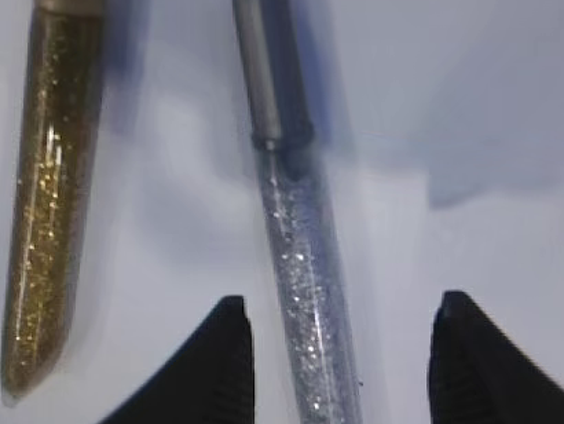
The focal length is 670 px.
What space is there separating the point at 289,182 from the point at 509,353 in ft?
0.22

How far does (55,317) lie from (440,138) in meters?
0.10

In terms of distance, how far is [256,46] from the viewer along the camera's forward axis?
136mm

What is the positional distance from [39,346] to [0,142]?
4.9 centimetres

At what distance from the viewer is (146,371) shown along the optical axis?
185 mm

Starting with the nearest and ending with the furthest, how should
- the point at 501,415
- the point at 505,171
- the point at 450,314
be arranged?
the point at 501,415 < the point at 450,314 < the point at 505,171

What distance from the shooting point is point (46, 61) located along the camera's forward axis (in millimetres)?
140

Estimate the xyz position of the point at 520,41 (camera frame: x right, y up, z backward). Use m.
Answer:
(0.051, 0.036, -0.139)

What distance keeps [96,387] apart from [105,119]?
0.244ft

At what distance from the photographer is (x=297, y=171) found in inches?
5.83

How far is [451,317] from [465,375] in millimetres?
14

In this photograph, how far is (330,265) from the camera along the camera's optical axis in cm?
16.3

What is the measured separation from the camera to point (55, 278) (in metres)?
0.16

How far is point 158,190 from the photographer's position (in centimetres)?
16.4

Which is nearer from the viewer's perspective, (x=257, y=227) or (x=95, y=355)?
(x=257, y=227)

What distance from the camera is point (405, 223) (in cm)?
15.8

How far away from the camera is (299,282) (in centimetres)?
16.0

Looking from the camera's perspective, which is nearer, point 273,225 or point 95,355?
point 273,225

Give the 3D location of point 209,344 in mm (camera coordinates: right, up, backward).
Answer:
(-10, -19, -101)

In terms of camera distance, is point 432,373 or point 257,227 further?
point 257,227

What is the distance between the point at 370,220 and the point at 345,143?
0.79 inches

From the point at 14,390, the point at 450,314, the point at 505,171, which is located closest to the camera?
the point at 450,314

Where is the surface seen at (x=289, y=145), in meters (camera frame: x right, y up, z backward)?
(0.002, 0.014, -0.143)
